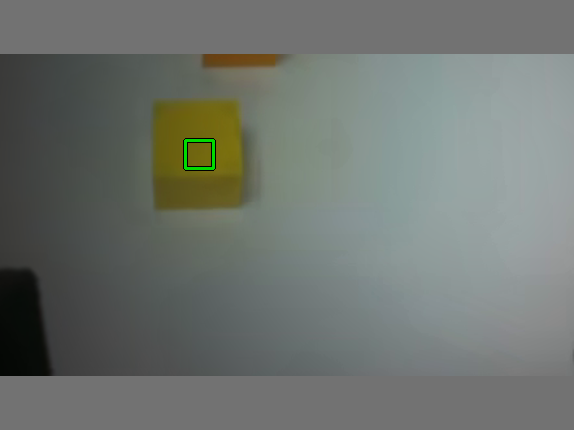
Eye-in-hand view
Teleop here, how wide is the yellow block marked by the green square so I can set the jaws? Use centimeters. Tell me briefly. Probably around 4 cm.
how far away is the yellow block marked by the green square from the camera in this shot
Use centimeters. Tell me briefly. Approximately 36 cm.
